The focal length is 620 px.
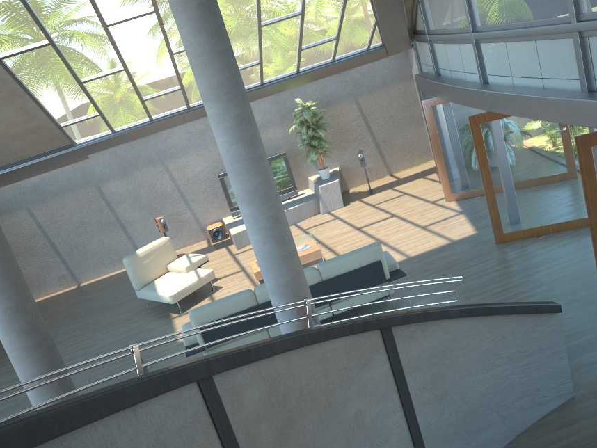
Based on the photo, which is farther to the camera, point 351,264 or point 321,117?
point 321,117

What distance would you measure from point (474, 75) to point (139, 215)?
7771 mm

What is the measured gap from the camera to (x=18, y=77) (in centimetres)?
913

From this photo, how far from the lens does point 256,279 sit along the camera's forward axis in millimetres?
10465

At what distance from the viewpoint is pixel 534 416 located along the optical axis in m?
5.48

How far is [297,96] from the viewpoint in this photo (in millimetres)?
13708

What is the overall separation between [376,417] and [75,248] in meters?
10.8

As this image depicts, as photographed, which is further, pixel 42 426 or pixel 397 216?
pixel 397 216

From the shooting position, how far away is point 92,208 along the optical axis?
43.9ft

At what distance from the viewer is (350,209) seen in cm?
1300

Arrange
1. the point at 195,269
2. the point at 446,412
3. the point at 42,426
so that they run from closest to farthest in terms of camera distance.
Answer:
the point at 42,426, the point at 446,412, the point at 195,269

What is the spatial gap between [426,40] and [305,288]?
728 cm

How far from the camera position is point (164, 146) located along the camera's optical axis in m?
13.4

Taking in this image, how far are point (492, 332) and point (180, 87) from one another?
25.8ft

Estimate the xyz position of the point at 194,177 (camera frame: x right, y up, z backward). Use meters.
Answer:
(-2.31, 1.04, -13.68)

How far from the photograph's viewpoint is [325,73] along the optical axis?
12.7 metres

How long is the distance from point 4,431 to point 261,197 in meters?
3.96

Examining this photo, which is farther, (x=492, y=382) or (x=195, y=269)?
(x=195, y=269)

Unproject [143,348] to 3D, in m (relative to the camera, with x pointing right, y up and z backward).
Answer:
(-1.06, -0.86, -4.23)

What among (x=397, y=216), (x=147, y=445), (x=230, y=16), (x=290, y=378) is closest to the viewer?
(x=147, y=445)

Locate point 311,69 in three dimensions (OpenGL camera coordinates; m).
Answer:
(0.26, 3.10, -12.39)

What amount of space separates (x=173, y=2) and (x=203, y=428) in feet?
11.6

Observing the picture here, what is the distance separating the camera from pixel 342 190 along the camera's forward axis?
47.4 feet
